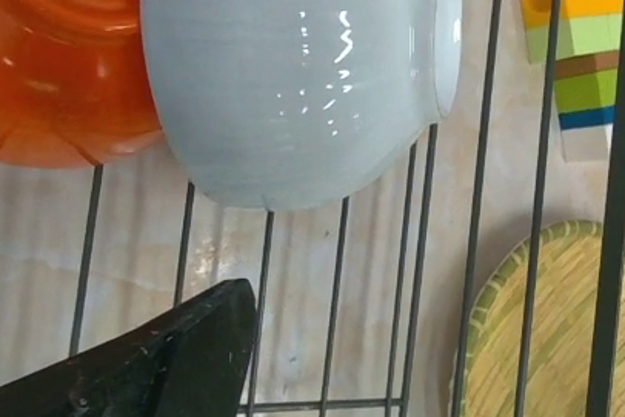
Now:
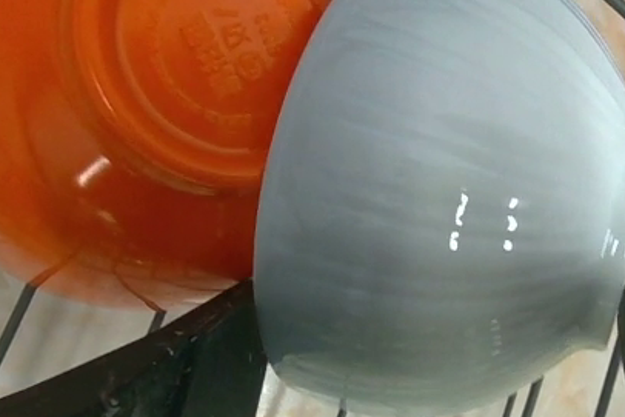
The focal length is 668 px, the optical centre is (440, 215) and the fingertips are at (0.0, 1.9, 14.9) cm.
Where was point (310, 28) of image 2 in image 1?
out of view
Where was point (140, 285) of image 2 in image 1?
[77, 137]
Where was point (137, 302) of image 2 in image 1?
[78, 158]
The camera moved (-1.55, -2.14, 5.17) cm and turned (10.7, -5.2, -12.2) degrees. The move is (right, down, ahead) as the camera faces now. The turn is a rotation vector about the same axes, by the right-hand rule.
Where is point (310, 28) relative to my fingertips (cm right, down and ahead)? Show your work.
Same point in image 1: out of view, so can't triangulate
Depth by eye ≈ 13.0 cm
Right of the camera = (x - centre x) · depth / focal length = (310 - 440) · 13.0 / 668 = -2.5 cm
Down from the camera = (y - centre y) · depth / focal length = (28 - 215) · 13.0 / 668 = -3.6 cm
From the fingertips = (right, down, depth) - fingertips = (-2.5, -3.6, 13.0) - (0.0, 1.9, 14.9) = (-2.5, -5.5, -1.9) cm
Between the fingers? no
